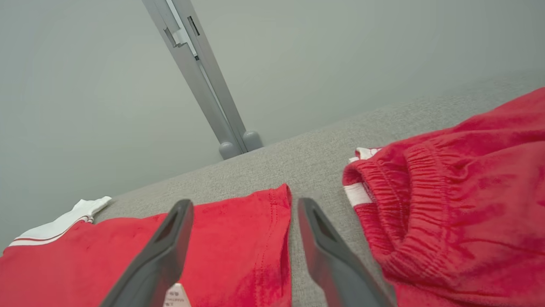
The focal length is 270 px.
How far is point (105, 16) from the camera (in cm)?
38.5
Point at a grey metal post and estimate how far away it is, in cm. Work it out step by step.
Location: (198, 73)
Edge pixels: (183, 77), (216, 61)
Span in the image = √((216 − 183)² + (77 − 61)²) = 37 px
True span ≈ 6.4 cm
Distance from the camera = focal length × true span ÷ span in the image = 270 × 6.4 ÷ 37 = 46.7 cm
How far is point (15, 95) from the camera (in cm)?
46.7
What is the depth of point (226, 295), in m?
0.168
